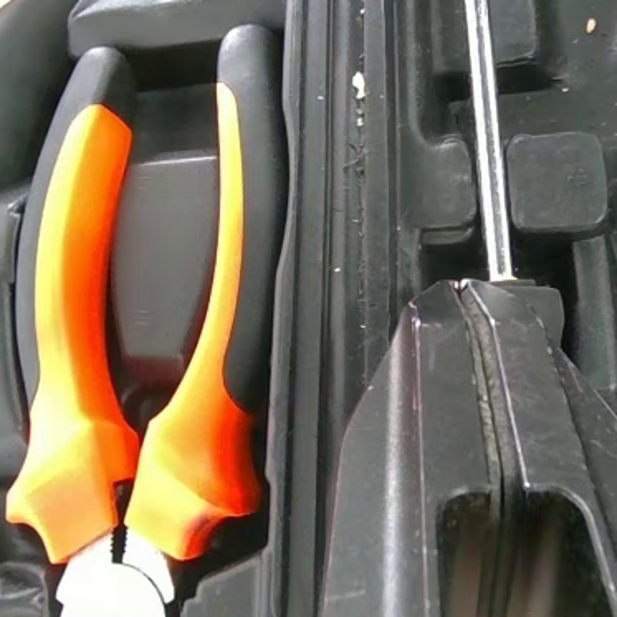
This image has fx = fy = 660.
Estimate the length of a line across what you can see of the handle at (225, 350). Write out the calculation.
True size ~ 8.9 cm
Endpoints: (183, 560), (279, 83)
Size in the image = sqrt((279 - 183)**2 + (560 - 83)**2) = 487 px
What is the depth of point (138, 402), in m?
0.125
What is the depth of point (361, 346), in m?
0.108
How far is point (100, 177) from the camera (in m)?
0.134
